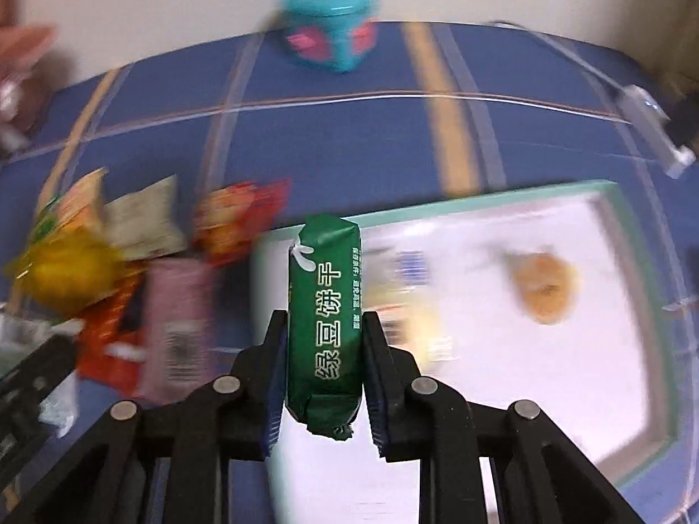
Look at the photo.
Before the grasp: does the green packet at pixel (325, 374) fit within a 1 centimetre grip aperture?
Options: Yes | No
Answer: No
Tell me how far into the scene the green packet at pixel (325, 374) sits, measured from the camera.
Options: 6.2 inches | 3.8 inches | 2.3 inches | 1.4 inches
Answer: 3.8 inches
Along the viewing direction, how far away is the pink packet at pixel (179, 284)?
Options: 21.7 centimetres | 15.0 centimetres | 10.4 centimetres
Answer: 21.7 centimetres
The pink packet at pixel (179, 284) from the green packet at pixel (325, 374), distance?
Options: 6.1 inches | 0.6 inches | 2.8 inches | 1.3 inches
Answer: 6.1 inches
